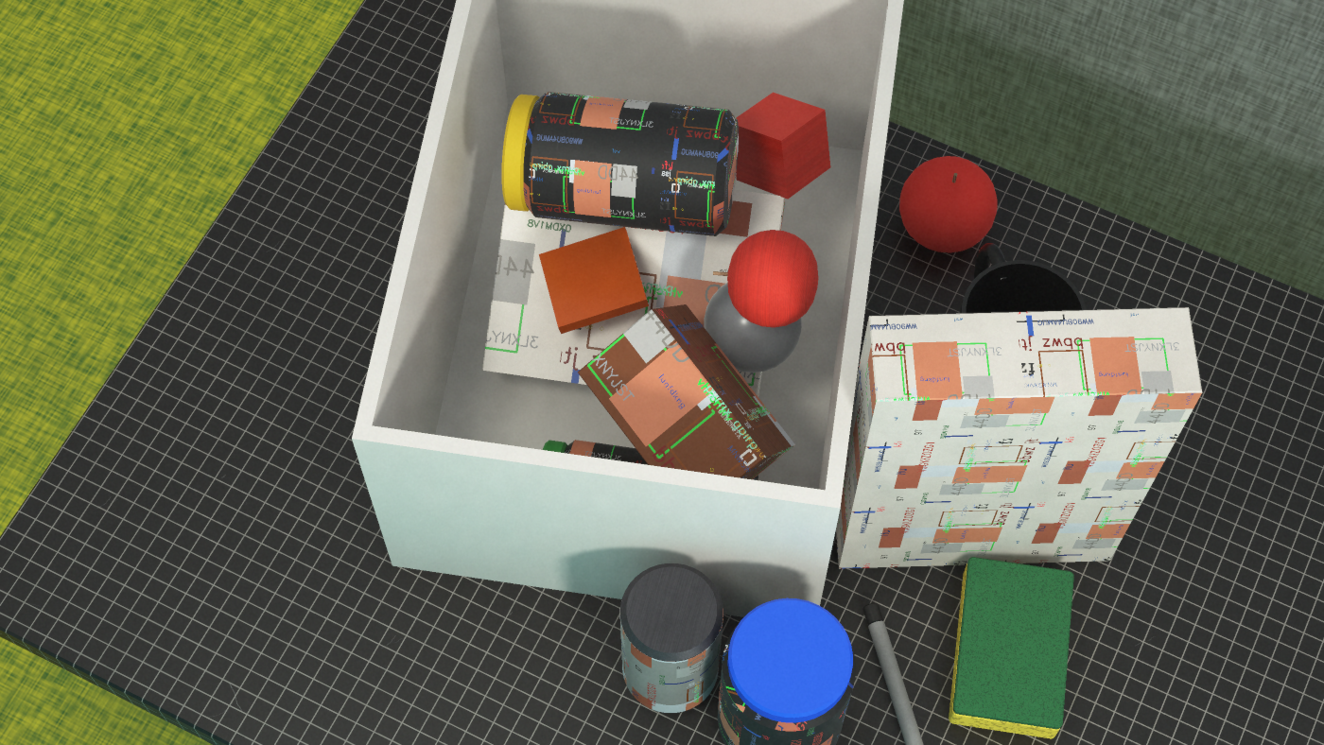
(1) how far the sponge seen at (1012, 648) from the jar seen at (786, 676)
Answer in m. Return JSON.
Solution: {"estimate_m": 0.20}
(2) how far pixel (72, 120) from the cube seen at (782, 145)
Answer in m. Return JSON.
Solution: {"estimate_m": 1.28}
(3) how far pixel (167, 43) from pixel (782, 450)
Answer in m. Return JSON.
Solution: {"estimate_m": 1.38}
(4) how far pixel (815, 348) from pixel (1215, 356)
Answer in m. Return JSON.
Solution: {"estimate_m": 0.30}
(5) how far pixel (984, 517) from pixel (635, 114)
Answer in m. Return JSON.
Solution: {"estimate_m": 0.35}
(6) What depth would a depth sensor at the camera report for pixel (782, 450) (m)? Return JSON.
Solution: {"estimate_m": 1.37}
